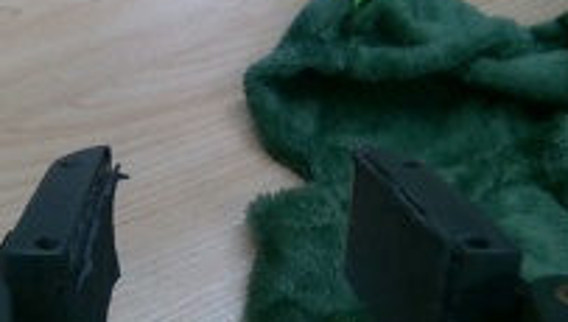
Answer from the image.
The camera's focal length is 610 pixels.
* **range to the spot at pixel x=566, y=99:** 0.21 m
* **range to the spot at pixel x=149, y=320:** 0.16 m
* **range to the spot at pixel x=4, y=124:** 0.19 m
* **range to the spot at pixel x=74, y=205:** 0.08 m
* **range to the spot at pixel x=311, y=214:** 0.17 m
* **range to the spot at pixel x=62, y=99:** 0.20 m
